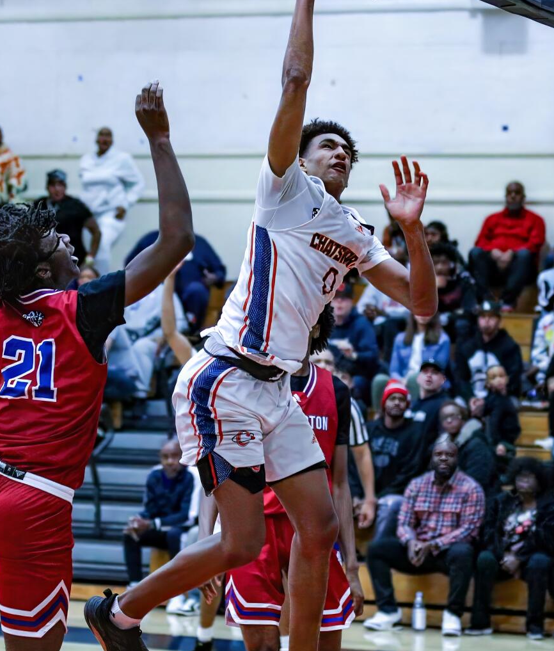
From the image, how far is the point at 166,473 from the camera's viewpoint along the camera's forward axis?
12.1m

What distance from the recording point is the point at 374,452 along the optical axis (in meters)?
12.0

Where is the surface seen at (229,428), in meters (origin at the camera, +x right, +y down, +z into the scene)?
(-0.17, 0.38, 4.99)

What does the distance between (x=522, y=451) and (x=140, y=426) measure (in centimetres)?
418

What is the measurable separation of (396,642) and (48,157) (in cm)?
988

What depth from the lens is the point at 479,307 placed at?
14229 millimetres

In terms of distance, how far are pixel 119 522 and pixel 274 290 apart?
8759mm

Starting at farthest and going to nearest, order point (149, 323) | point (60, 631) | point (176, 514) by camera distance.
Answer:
point (149, 323) → point (176, 514) → point (60, 631)

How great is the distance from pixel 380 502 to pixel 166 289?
467 centimetres

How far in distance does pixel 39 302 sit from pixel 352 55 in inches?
507

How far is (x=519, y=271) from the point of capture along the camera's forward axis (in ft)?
49.1

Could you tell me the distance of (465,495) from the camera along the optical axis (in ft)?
36.5

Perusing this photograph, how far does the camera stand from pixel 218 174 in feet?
57.3

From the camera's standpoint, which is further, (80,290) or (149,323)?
(149,323)

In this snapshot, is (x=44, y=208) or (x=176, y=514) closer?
(x=44, y=208)

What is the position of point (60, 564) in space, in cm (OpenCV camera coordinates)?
(-72, 79, 455)

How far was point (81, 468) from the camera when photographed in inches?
184

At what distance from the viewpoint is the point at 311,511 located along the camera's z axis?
504 cm

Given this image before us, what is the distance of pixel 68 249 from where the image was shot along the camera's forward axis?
15.9ft

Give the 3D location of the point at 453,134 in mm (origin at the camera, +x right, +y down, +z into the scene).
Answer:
(2146, -2313, 16598)

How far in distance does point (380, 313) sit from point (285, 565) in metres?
8.70

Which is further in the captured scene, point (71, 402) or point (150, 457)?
point (150, 457)

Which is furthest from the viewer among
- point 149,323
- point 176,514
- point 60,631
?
point 149,323
